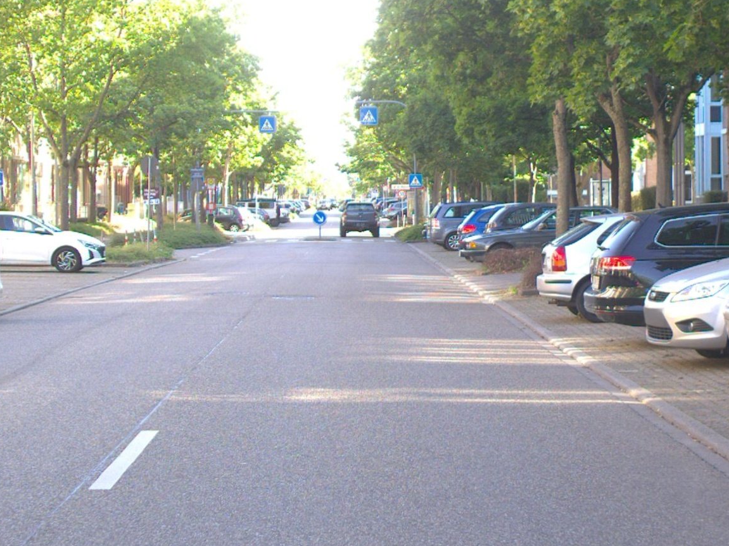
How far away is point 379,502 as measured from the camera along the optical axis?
11065mm

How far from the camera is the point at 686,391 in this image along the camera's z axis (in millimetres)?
17307

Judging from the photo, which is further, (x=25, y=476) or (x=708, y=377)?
(x=708, y=377)

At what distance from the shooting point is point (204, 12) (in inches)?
2238

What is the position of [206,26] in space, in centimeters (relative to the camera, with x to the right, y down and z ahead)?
(-413, -644, 5682)

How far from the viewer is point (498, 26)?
40.6 meters

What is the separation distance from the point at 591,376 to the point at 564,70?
596 inches

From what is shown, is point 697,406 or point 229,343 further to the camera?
point 229,343

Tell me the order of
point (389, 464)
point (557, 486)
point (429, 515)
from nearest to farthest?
point (429, 515) → point (557, 486) → point (389, 464)

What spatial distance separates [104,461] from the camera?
508 inches

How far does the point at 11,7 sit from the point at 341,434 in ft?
147

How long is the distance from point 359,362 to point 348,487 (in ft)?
29.0

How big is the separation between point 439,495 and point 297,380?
7.44m

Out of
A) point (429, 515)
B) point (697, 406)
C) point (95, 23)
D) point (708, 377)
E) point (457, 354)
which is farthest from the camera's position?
point (95, 23)

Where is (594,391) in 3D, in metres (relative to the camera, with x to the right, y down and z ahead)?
(1.86, 0.96, 17.54)

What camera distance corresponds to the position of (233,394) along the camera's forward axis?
56.9ft

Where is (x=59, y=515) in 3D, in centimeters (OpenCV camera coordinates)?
(-149, 118, 1064)

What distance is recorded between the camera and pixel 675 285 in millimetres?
20073

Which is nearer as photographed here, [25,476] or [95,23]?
[25,476]

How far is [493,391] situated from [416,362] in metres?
2.99

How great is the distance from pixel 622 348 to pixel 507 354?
1.29 metres

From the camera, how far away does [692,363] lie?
65.9ft

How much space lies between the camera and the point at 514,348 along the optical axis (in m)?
22.5
